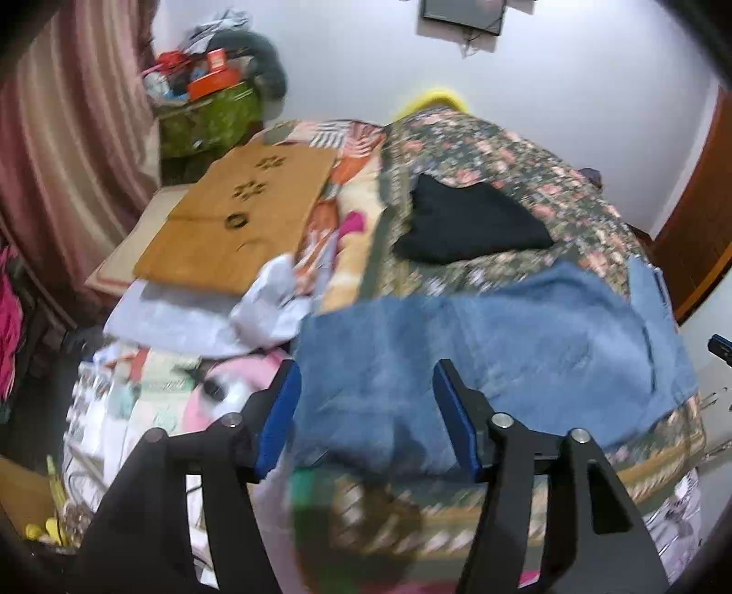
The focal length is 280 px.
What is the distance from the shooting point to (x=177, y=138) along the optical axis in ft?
3.400

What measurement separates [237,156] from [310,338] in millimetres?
683

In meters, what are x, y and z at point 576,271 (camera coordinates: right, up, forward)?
(0.269, 0.032, 0.287)

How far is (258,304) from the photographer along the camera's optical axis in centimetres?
36.5

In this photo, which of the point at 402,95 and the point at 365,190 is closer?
the point at 365,190

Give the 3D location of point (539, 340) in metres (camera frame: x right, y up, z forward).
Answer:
(0.153, -0.039, 0.213)

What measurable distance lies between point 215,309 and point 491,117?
5.377 ft

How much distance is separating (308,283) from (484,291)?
29.0 cm

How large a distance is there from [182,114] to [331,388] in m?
1.482

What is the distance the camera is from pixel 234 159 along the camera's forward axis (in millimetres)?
658

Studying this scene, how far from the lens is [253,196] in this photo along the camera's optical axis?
545mm

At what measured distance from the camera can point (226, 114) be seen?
1.002 m

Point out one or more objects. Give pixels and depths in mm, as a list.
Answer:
- black folded garment (462,224): 433 mm
- blue jeans (494,352): 205 mm
- wooden lap table (243,220): 498 mm
- floral bed (481,151): 625 mm

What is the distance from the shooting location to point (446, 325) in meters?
0.237

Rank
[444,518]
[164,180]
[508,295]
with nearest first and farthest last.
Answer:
[444,518] → [508,295] → [164,180]

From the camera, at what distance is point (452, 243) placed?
15.84 inches

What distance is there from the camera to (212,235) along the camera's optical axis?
471 mm

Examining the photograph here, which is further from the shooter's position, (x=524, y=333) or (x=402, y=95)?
(x=402, y=95)
